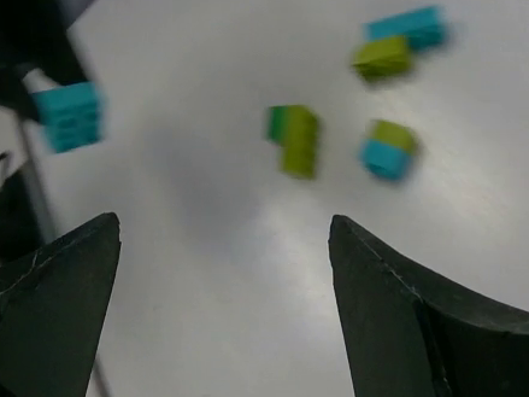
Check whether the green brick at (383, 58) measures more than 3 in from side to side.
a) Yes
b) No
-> b
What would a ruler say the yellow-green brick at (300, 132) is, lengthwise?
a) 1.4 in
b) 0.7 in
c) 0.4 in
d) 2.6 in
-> d
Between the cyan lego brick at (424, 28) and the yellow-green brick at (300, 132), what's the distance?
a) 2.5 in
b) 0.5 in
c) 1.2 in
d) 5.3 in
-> d
